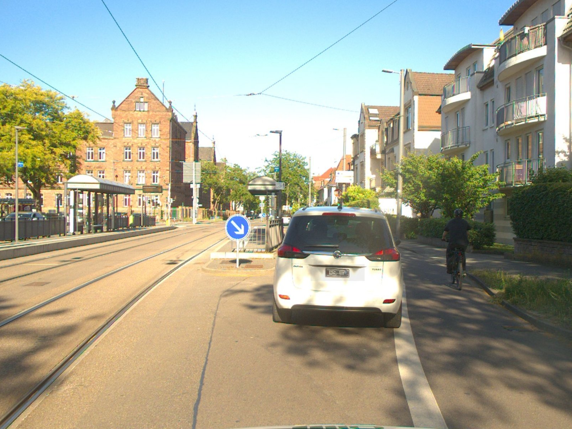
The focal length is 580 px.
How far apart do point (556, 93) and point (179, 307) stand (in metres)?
21.1

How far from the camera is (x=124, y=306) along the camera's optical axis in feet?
31.1

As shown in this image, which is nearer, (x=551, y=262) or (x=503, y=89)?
(x=551, y=262)

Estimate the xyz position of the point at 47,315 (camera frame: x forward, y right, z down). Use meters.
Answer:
(8.79, -3.57, 1.45)

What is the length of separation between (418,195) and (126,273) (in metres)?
22.9

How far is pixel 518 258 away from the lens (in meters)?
18.6

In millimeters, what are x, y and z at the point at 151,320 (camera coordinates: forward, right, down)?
(8421, -1945, 1461)

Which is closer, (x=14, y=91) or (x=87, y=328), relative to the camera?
(x=87, y=328)

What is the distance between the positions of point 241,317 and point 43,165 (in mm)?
48438

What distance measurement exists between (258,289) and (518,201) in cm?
1073

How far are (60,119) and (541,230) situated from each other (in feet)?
169

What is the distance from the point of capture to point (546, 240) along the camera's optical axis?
16878 millimetres

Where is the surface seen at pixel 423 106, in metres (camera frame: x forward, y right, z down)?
(49.35, 11.84, -8.90)

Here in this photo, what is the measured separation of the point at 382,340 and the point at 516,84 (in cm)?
2482

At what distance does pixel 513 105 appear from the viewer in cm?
2702

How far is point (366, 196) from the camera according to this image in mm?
56947

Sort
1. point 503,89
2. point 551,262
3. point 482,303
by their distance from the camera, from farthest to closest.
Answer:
point 503,89 → point 551,262 → point 482,303

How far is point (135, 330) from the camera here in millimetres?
7697

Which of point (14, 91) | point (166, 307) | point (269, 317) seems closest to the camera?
point (269, 317)

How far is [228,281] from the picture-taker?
42.0 ft

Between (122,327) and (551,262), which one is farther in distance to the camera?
(551,262)

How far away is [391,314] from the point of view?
7.82m

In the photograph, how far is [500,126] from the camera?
30.3m
